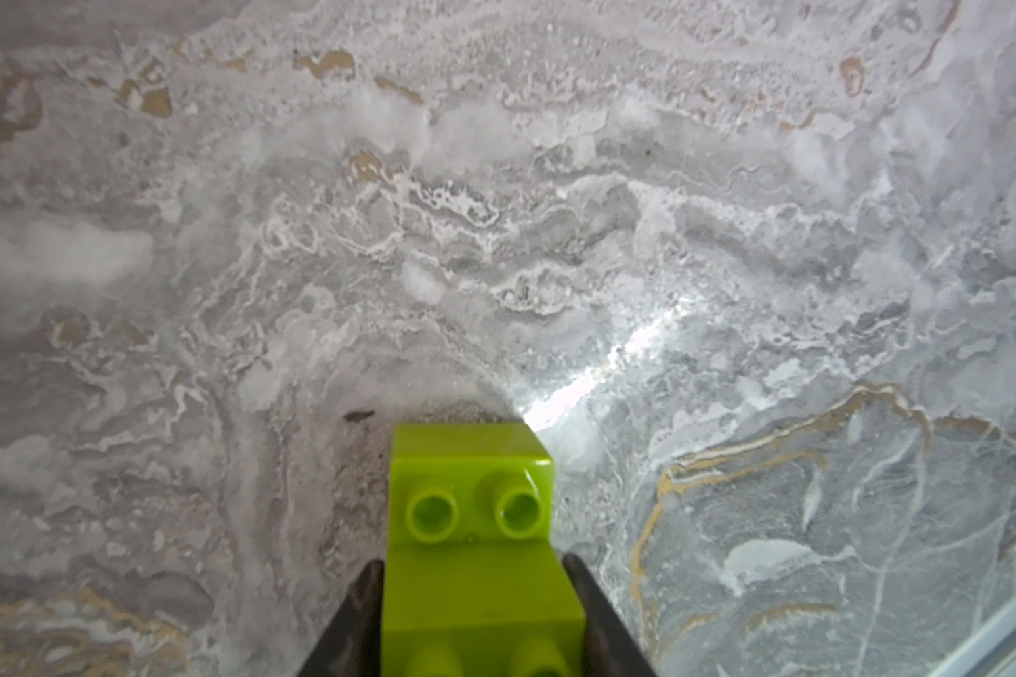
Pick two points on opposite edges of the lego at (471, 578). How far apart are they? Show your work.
Physical size ≈ 3.1 cm
Opposite edges: (386, 577), (569, 580)
Size in the image = √((569 - 386)² + (580 - 577)²) = 183 px
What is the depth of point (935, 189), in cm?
12.4
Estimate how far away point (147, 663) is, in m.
0.10
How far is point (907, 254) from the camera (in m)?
0.12
